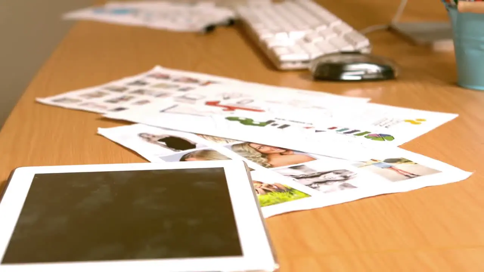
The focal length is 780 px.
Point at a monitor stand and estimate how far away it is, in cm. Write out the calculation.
Position in the image: (427, 34)
Edges: (390, 26), (452, 39)
Apparent size = sqrt((452 - 390)^2 + (39 - 26)^2) = 63 px
Actual size ≈ 8.8 cm
Distance from the camera = focal length * actual size / apparent size = 780 * 8.8 / 63 = 109.0 cm
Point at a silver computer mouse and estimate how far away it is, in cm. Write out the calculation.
Position in the image: (352, 67)
Edges: (309, 66), (396, 68)
Apparent size = sqrt((396 - 309)^2 + (68 - 66)^2) = 87 px
Actual size ≈ 10.1 cm
Distance from the camera = focal length * actual size / apparent size = 780 * 10.1 / 87 = 90.6 cm
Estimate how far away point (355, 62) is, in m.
0.903
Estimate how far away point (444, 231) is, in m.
0.582
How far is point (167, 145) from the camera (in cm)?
70.5
